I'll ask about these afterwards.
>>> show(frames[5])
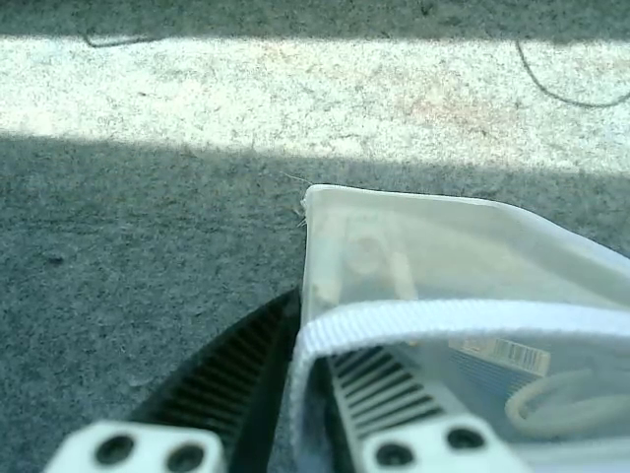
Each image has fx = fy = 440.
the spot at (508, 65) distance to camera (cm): 30.8
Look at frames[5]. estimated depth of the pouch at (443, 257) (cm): 26.2
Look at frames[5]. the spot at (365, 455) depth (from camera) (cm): 7.1
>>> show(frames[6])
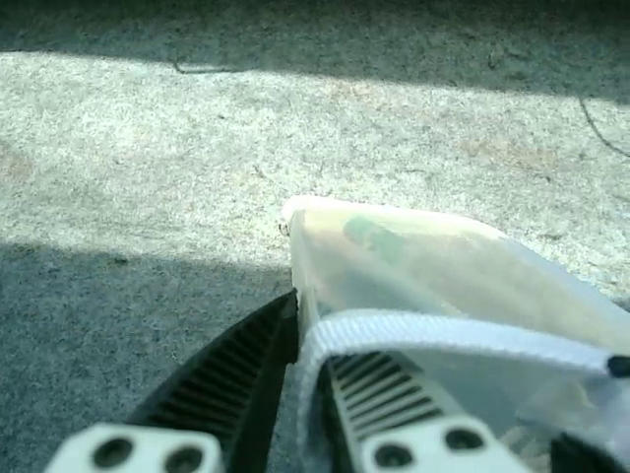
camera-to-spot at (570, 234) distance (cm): 29.0
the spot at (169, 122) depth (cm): 32.1
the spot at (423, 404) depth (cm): 9.1
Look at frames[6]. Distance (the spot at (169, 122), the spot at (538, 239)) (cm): 26.5
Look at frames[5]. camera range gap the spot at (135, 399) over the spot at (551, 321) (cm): 15.5
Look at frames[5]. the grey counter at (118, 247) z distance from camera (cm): 28.5
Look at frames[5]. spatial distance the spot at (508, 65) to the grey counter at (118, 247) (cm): 28.7
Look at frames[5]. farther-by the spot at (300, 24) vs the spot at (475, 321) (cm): 20.7
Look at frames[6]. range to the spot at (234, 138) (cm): 31.6
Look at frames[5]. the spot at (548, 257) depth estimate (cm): 27.0
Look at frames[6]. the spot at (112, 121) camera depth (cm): 32.2
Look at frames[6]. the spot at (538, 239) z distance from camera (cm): 28.9
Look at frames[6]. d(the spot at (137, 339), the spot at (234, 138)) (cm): 14.8
